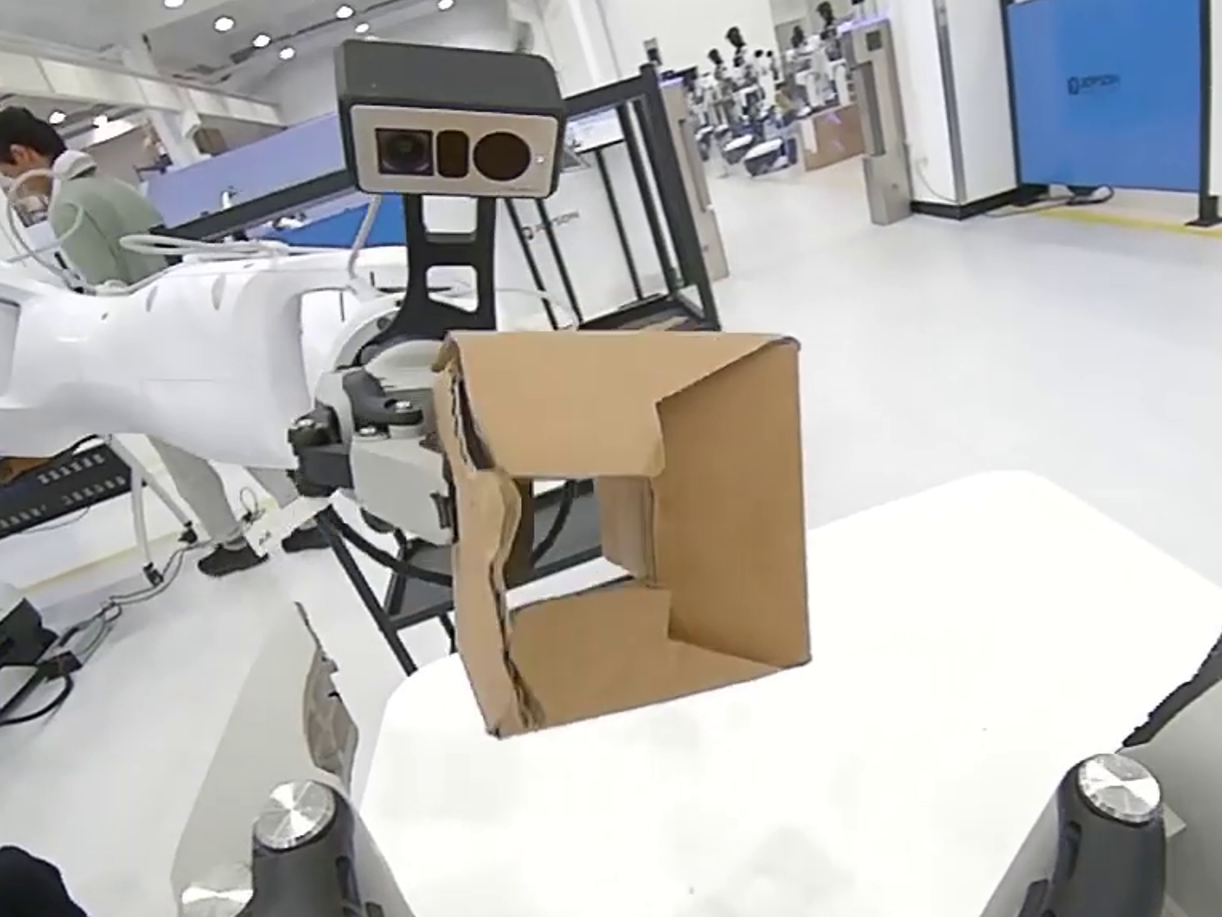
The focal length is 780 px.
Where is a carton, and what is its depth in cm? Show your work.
Pixel: (646, 527)
Edge pixels: (611, 331), (629, 710)
Size in the image = sqrt((629 - 611)^2 + (710 - 331)^2) = 379 px
Real size: about 8.2 cm
Distance = focal length * real size / size in the image = 780 * 8.2 / 379 = 16.9 cm
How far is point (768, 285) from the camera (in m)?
4.093
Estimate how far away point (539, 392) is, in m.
0.155
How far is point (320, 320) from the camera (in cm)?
35.7
